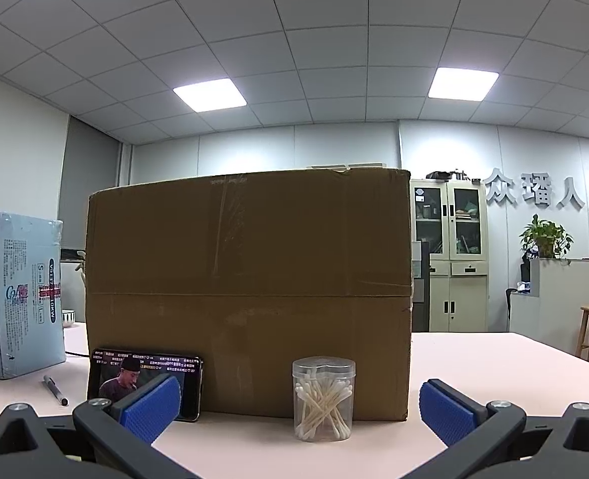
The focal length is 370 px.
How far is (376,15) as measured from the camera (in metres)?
2.251

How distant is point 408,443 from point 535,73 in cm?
351.8

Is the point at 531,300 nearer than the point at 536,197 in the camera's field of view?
Yes

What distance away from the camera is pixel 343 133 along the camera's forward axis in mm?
4272

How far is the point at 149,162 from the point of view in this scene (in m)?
4.709

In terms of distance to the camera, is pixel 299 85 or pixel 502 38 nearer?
pixel 502 38

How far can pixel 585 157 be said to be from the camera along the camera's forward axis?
357.1cm

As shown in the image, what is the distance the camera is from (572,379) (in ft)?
1.447

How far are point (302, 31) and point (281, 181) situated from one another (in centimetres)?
256.9

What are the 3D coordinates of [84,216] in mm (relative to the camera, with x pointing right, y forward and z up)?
(-2347, 3742, 322)

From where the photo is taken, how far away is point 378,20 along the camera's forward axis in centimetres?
232.2

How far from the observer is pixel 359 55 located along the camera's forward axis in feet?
9.266

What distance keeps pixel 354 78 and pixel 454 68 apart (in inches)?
36.17

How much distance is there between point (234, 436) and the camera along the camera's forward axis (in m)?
0.347

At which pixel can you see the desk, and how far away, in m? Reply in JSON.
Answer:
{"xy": [476, 361], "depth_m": 0.618}

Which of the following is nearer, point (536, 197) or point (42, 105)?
point (42, 105)

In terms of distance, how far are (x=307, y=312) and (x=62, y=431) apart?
0.337 meters

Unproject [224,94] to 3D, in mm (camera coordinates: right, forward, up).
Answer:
(-687, 3496, 1454)
